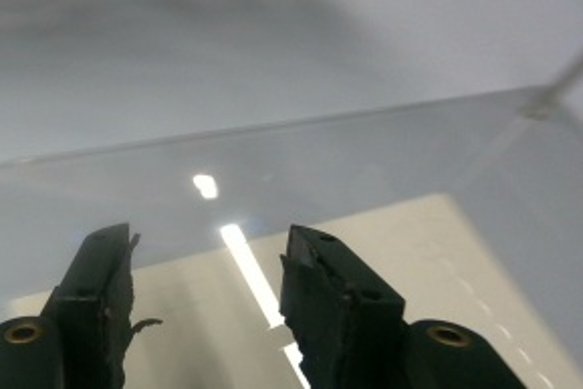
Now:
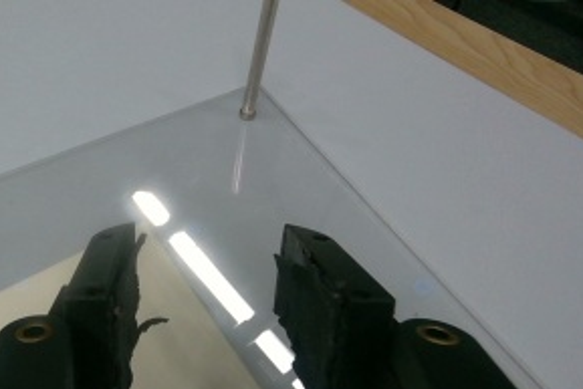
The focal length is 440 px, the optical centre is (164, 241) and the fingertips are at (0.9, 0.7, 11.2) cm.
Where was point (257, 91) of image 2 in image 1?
[557, 95]
